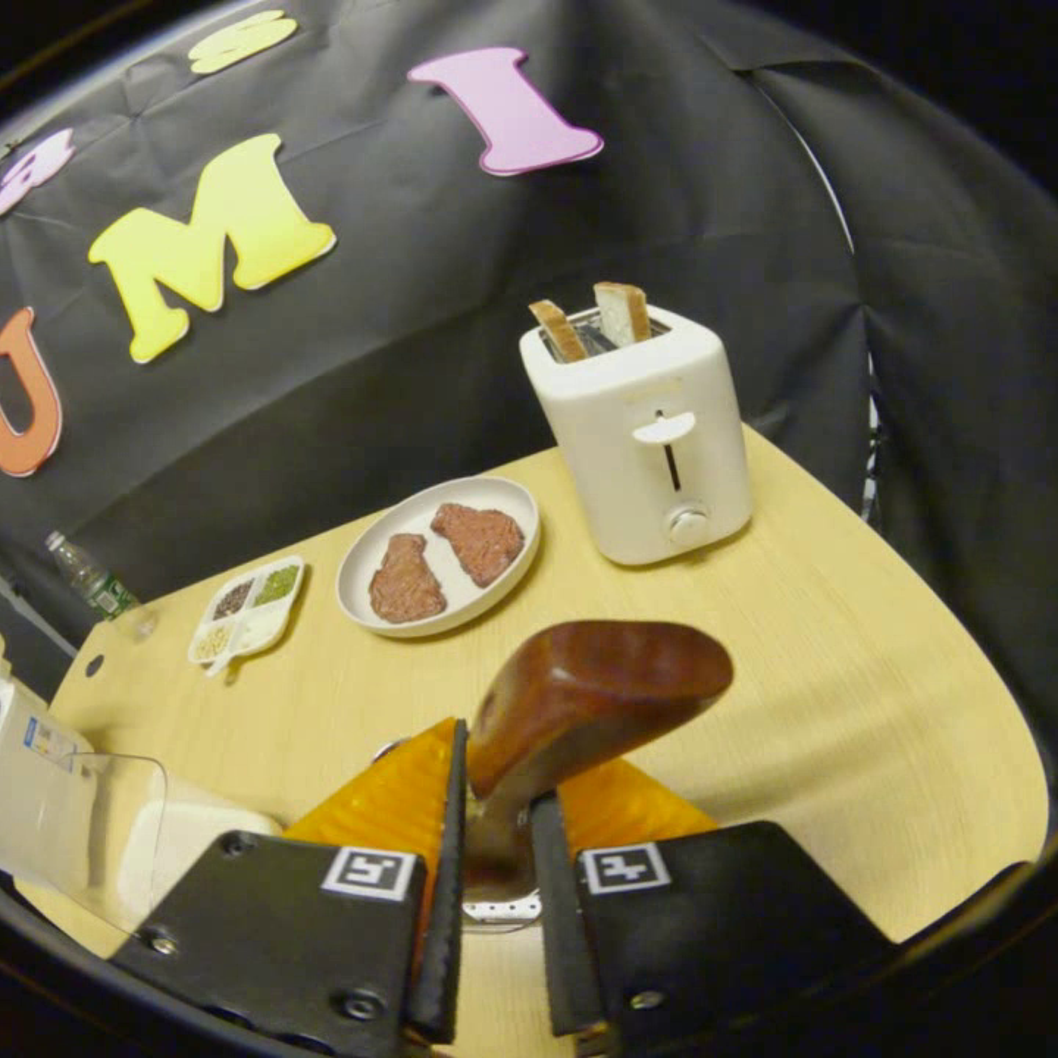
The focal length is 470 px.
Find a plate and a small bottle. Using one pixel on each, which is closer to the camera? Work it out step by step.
Plate: pixel (512, 507), depth ≈ 46.1 cm
Small bottle: pixel (93, 576), depth ≈ 51.7 cm
Compare the depths: 46.1 < 51.7
Answer: plate
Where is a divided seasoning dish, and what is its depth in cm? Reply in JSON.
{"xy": [252, 612], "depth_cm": 50.1}
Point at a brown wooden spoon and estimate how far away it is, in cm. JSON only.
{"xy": [592, 684], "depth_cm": 6.6}
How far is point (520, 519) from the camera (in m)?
0.443
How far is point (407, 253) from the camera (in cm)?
50.0
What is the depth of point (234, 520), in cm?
68.2
